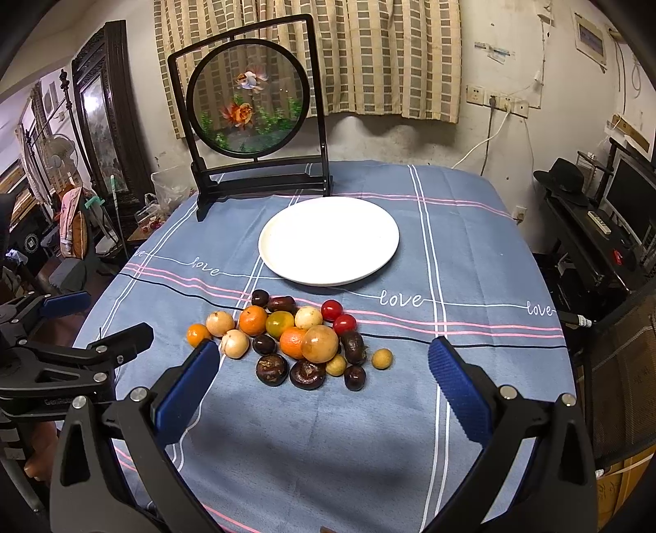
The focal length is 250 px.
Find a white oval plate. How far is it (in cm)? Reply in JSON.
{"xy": [329, 241], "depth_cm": 47.8}
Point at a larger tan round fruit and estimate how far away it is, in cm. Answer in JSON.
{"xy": [320, 343], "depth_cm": 27.4}
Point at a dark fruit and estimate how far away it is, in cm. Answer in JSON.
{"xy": [306, 374], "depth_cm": 28.5}
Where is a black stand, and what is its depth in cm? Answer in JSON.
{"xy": [210, 191], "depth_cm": 62.9}
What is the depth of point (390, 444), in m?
0.223
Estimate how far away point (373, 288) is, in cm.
39.2
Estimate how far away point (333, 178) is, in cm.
65.8
